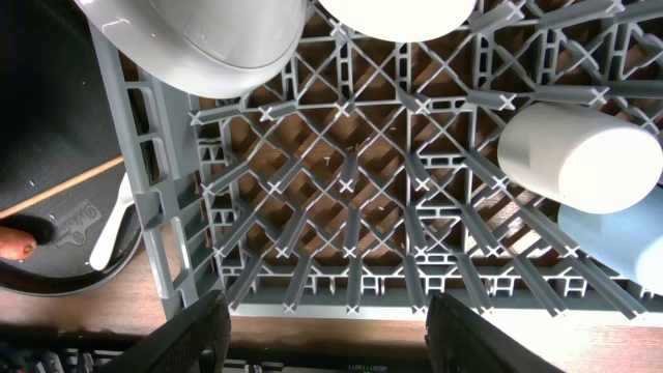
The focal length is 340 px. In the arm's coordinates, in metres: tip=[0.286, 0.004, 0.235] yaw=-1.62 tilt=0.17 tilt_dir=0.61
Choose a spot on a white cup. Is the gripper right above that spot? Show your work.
White cup: pixel (576, 154)
Spot straight below the gripper: (352, 176)
Error right in the image ~ 0.128 m
Error up in the image ~ 0.024 m
Image right, in the arm's axes = (cos(yaw), sin(yaw)) = (cos(-1.62), sin(-1.62)) = (-0.049, -0.999)
Image up, in the arm's axes = (-sin(yaw), cos(yaw)) = (0.999, -0.049)
Move = error right * image right + error up * image up = 0.128 * (-0.049, -0.999) + 0.024 * (0.999, -0.049) = (0.018, -0.129) m
New position = tip + move = (0.286, 0.004) + (0.018, -0.129) = (0.304, -0.125) m
Length of the move = sqrt(0.018**2 + (-0.129)**2) = 0.130 m
Lined up (within 0.02 m)? 0.130 >= 0.02, so no
